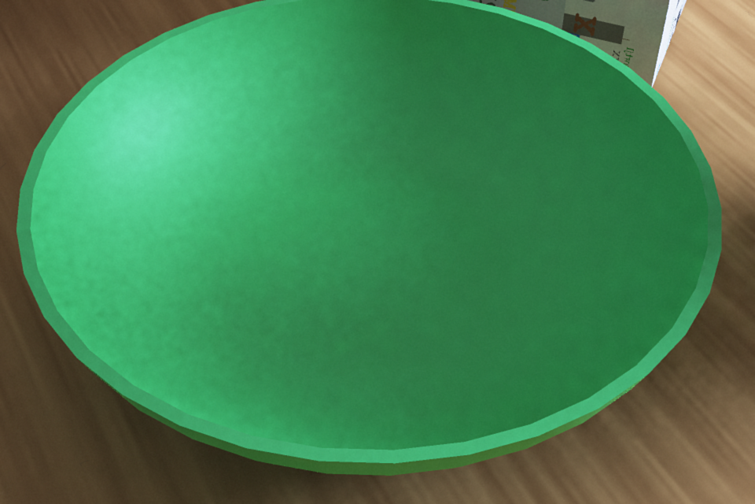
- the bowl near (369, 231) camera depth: 12.5 inches
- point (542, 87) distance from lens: 12.9 inches
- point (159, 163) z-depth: 12.4 inches
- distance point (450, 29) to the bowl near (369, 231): 2.5 inches
